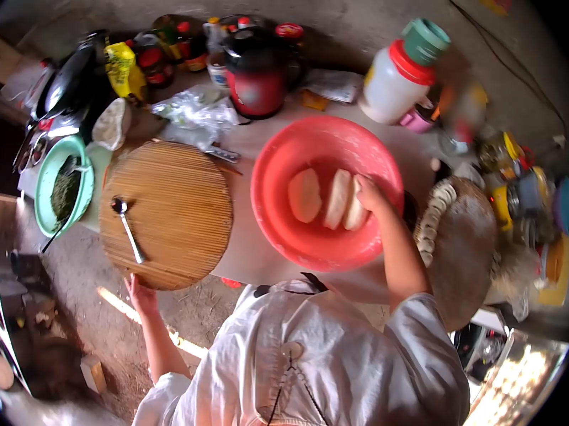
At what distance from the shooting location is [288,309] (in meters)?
0.317

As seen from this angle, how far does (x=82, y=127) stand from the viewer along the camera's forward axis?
1.533ft

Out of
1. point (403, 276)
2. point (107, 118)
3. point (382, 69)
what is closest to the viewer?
point (403, 276)

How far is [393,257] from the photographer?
35.6 centimetres

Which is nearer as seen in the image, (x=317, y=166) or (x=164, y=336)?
(x=164, y=336)

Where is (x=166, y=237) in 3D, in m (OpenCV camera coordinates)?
(-0.273, 0.058, 0.452)

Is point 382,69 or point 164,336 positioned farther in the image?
point 382,69

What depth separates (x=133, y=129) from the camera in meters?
0.573

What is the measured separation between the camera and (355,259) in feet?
1.534

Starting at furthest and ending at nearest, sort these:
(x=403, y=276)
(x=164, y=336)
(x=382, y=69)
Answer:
(x=382, y=69) > (x=164, y=336) > (x=403, y=276)

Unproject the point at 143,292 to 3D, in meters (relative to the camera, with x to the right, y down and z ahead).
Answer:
(-0.327, 0.192, 0.410)

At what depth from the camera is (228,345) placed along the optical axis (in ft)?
0.780

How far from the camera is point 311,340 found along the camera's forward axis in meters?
0.232

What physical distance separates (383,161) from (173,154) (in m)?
0.536

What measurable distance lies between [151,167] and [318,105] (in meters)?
0.525

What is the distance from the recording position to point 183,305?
4.060 ft

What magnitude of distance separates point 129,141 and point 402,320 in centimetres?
84.8

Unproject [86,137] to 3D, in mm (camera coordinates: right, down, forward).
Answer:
(-693, -266, 495)

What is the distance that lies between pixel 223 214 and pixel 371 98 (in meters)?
0.537

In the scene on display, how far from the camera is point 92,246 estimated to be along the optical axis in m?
1.228

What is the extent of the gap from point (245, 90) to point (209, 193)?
266 millimetres

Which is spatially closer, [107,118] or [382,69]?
[382,69]

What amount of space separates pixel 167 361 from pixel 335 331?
1.163 ft
